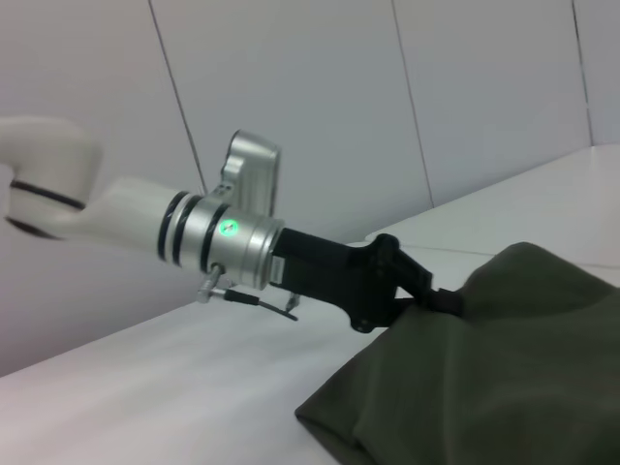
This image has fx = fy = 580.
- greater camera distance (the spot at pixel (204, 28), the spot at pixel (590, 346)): spot at pixel (204, 28)
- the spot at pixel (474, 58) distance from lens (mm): 1074
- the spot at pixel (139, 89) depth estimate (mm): 816
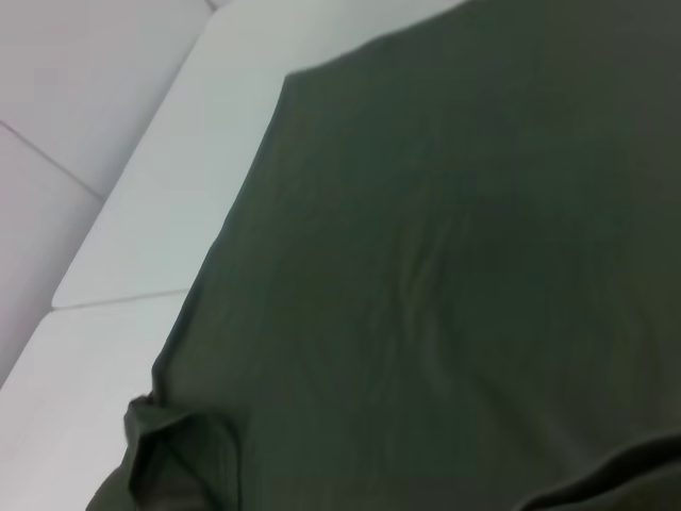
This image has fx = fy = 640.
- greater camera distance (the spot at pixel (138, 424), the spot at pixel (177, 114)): spot at pixel (177, 114)
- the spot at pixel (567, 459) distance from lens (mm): 321
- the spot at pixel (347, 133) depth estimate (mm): 635
